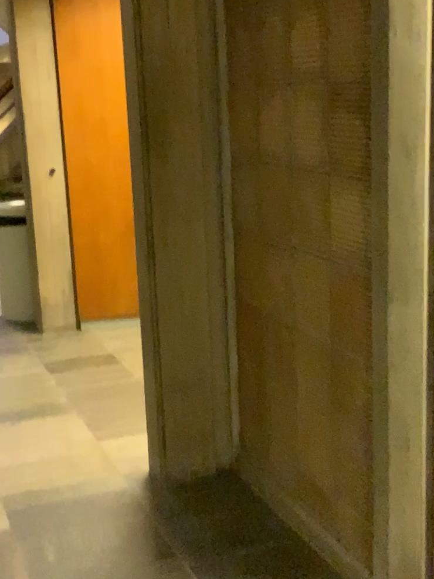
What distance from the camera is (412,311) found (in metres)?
2.35

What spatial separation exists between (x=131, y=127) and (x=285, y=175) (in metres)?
0.63

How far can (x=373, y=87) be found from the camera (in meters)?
2.35

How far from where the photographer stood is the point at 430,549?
2516 mm

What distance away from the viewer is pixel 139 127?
323 centimetres

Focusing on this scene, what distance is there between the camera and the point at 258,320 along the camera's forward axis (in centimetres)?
326

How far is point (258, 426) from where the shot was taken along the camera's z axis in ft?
11.0

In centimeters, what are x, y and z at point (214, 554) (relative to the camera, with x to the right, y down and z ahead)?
(-1, 85, 303)

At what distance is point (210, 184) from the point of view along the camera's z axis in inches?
135

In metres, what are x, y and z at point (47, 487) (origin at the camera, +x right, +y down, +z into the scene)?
(-0.64, 0.75, 3.59)

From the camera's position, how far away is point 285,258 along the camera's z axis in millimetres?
3016

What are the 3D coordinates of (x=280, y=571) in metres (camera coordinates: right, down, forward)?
(0.20, 0.87, 2.90)

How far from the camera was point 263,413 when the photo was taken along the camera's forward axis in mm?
3317
